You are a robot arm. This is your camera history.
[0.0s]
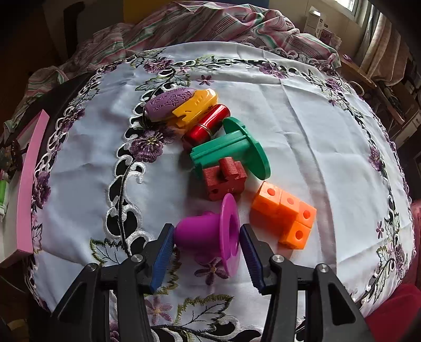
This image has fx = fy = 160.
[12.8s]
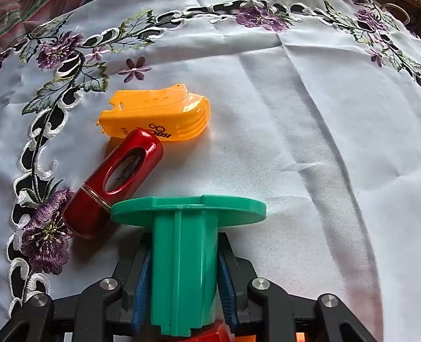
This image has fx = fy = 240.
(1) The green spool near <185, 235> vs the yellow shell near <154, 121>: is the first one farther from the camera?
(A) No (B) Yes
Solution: A
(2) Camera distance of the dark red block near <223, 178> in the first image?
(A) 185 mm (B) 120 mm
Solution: B
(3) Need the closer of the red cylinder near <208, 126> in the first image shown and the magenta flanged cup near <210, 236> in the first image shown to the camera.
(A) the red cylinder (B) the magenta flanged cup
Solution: B
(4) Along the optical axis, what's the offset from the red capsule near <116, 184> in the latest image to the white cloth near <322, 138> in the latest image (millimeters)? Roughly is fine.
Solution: 31 mm.
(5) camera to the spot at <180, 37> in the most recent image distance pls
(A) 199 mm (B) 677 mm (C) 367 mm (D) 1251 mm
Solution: A
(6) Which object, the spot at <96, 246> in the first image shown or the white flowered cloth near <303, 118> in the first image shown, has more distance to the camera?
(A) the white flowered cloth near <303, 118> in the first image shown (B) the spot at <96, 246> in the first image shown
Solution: A
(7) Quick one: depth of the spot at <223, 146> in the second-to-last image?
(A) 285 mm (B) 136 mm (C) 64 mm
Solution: B
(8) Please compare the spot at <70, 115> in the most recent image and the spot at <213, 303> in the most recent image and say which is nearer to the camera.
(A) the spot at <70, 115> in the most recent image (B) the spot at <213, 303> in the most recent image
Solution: B
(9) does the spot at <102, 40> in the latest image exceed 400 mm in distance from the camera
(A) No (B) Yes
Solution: A
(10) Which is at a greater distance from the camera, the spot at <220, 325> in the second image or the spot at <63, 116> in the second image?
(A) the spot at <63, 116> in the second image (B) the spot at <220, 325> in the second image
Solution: A
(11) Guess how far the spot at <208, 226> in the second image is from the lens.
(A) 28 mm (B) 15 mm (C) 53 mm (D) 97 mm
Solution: D
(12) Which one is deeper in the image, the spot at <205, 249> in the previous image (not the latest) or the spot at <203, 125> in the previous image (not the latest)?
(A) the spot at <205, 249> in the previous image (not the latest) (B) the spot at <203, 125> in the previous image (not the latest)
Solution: B
